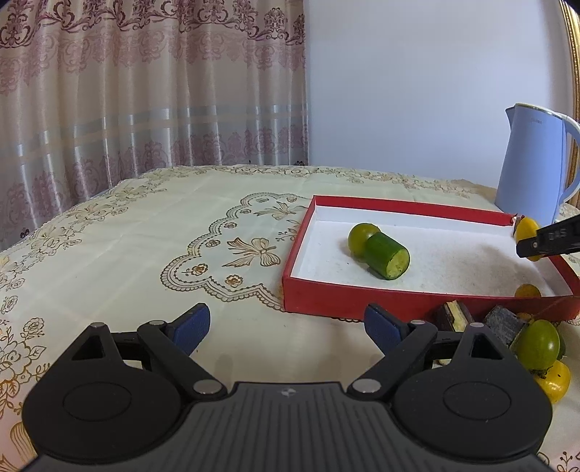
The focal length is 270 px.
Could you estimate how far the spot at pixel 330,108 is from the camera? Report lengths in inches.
47.8 in.
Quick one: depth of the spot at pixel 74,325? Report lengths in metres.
0.180 m.
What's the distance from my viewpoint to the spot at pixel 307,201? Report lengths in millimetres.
435 mm.
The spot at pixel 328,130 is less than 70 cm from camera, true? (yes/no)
No.
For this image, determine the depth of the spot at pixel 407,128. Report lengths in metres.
1.048 m.
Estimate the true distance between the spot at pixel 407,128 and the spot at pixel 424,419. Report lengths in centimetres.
124.3 cm.
